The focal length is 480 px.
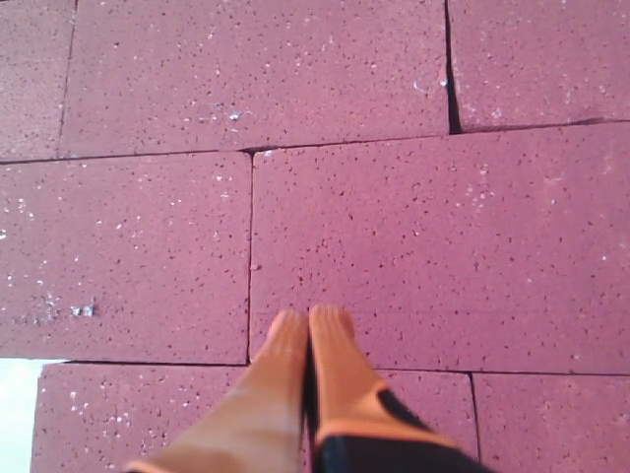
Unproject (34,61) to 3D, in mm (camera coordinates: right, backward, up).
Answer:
(-187, -328, 103)

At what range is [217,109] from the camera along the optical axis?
292 mm

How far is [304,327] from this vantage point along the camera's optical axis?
10.4 centimetres

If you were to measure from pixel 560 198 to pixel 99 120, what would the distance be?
27.0 centimetres

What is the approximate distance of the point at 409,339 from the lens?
243 mm

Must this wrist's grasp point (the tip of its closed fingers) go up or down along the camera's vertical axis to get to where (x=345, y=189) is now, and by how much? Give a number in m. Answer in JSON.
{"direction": "up", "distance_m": 0.046}

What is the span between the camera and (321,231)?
0.264 meters

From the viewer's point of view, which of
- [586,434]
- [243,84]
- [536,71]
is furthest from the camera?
[243,84]

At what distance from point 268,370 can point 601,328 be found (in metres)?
0.201

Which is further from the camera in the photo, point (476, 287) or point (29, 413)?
point (29, 413)

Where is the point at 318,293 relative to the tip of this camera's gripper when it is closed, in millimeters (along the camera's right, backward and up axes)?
(3, -137, -9)

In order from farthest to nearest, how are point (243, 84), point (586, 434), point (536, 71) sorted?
point (243, 84)
point (536, 71)
point (586, 434)

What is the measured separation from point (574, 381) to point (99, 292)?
0.254 m

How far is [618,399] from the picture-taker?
220mm

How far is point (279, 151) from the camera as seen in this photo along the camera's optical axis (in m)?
0.279

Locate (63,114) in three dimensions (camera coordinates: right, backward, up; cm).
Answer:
(-16.1, -31.5, 6.5)

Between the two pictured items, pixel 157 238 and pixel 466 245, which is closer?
pixel 466 245

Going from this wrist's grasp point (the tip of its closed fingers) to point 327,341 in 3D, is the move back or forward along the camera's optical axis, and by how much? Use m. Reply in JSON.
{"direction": "back", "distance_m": 0.023}

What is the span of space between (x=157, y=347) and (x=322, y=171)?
134 mm

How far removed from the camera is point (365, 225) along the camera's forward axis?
259 millimetres

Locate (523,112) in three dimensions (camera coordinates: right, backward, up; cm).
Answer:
(10.8, -25.4, 5.3)

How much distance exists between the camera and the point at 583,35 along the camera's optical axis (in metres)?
0.255

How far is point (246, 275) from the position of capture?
26.8 centimetres

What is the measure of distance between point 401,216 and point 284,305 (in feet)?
0.257

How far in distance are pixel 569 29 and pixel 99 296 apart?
0.976ft

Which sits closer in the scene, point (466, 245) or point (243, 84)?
point (466, 245)

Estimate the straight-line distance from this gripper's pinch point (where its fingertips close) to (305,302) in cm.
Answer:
13.9
